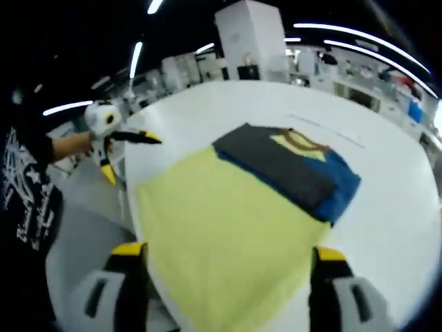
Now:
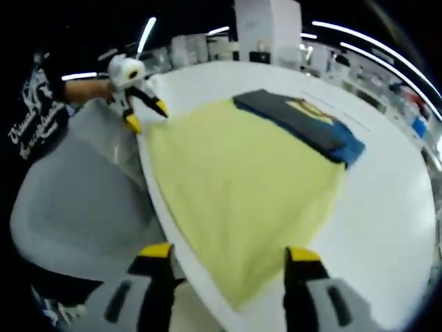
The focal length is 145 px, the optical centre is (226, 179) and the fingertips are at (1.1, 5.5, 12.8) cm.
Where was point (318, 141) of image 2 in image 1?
[304, 194]
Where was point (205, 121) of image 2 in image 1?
[186, 181]
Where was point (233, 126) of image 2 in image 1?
[213, 187]
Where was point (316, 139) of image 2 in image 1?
[301, 192]
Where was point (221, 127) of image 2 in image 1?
[201, 190]
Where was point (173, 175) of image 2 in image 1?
[161, 249]
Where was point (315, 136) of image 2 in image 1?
[301, 187]
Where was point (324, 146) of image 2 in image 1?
[310, 199]
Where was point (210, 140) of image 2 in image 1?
[190, 210]
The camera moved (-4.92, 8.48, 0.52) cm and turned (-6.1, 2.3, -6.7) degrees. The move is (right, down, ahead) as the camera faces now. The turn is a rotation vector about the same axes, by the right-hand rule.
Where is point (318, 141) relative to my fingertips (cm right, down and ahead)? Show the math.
Match in image 1: (304, 194)
Lens distortion: too large to triangulate
Depth by eye ≈ 21.7 cm
Right of the camera ≈ 16.5 cm
Down from the camera ≈ -6.9 cm
From the fingertips = (right, down, depth) − fingertips = (16.5, -6.9, 21.7) − (1.1, 5.5, 12.8) = (15.4, -12.4, 8.9) cm
If I closed now, would that point be between the fingertips? no
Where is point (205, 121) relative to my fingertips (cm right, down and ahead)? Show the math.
Match in image 1: (186, 181)
Lens distortion: too large to triangulate
Depth by eye ≈ 29.0 cm
Right of the camera ≈ -4.6 cm
Down from the camera ≈ -12.5 cm
From the fingertips = (right, down, depth) − fingertips = (-4.6, -12.5, 29.0) − (1.1, 5.5, 12.8) = (-5.7, -18.0, 16.2) cm
If I closed now, would that point be between the fingertips? no
